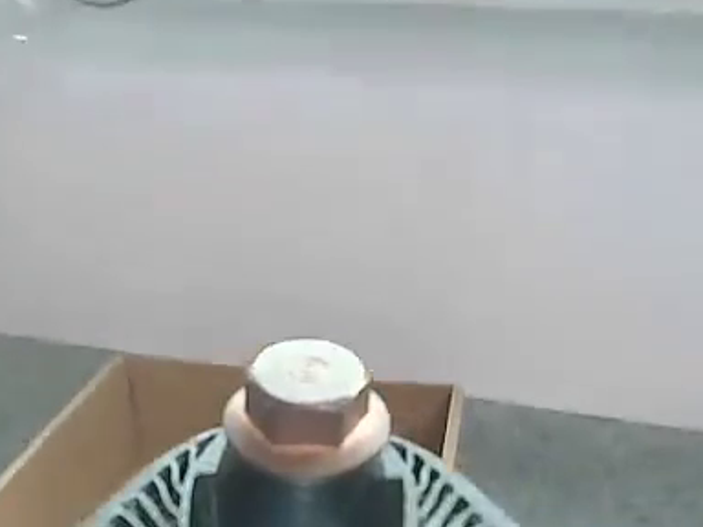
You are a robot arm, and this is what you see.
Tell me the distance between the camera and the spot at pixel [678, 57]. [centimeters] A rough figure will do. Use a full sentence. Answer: Seen from the camera, the spot at pixel [678, 57] lies at a depth of 39 cm.
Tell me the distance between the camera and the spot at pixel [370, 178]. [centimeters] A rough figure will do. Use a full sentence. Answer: Seen from the camera, the spot at pixel [370, 178] lies at a depth of 46 cm.
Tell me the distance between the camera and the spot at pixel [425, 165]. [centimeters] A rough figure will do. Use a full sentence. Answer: Seen from the camera, the spot at pixel [425, 165] lies at a depth of 45 cm.
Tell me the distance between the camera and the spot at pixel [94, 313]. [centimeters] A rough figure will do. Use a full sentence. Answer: Seen from the camera, the spot at pixel [94, 313] lies at a depth of 56 cm.
